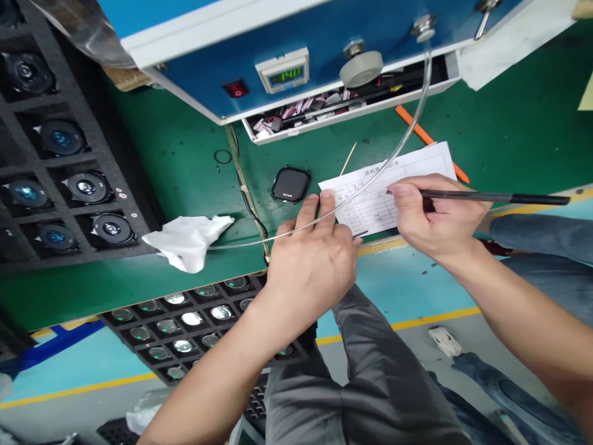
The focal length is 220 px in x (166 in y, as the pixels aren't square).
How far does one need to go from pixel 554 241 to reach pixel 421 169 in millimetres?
699

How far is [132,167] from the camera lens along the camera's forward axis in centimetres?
25.2

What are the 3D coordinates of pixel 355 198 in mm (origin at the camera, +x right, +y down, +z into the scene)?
(68, -36, 256)

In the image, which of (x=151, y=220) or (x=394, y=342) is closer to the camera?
(x=151, y=220)

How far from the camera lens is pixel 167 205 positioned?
28.0 centimetres

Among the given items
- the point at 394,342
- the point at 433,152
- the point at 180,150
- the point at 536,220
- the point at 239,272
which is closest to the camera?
the point at 433,152

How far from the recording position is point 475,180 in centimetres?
24.6

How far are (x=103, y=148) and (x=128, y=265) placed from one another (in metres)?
0.198

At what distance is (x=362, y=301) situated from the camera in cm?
73.8

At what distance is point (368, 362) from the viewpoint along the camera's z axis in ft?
1.545

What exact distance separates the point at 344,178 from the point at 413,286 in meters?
1.133

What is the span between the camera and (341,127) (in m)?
0.242

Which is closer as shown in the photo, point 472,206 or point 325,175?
point 472,206

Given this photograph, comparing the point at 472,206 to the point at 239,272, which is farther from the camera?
the point at 239,272

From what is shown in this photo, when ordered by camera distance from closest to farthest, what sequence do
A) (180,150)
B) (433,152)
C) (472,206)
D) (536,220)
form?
(472,206)
(433,152)
(180,150)
(536,220)

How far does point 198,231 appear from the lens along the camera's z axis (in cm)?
26.0

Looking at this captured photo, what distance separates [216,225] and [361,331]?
0.589 meters

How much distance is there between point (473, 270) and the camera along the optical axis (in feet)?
0.738

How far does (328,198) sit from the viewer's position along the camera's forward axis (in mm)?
249

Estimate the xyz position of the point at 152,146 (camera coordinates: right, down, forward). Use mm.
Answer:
(-166, -115, 260)

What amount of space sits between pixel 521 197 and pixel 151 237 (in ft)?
1.060

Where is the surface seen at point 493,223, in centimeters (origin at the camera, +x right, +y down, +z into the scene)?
(70.8, 0.9, 78.0)

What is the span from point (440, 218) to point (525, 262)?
0.985 m
